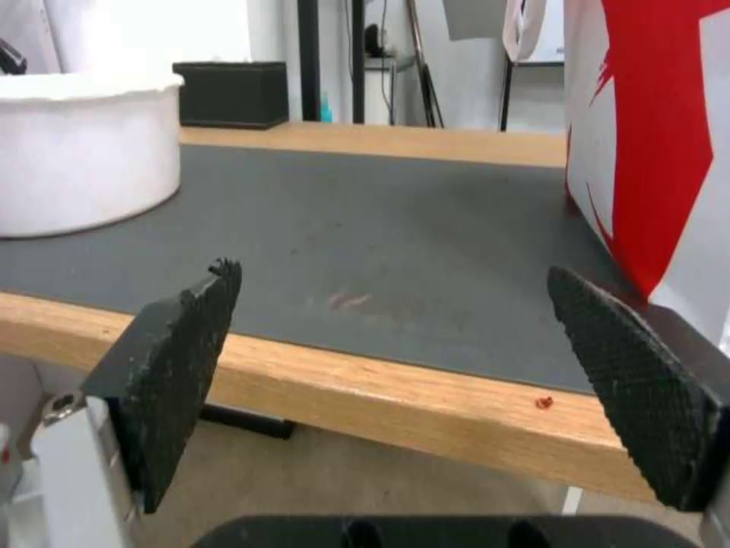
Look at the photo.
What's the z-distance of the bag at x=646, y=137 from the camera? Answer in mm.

200 millimeters

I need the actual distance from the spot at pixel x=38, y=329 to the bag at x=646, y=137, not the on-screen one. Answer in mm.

387 millimeters

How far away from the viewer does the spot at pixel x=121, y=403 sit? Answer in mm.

68 millimeters

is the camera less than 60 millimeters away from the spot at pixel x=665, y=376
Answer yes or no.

no

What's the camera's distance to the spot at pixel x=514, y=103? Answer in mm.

2774 millimeters

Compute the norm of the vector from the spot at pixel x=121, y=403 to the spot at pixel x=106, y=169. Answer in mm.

326 millimeters

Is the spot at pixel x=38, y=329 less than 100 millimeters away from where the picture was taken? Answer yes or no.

no

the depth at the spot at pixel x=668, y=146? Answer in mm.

188 millimeters

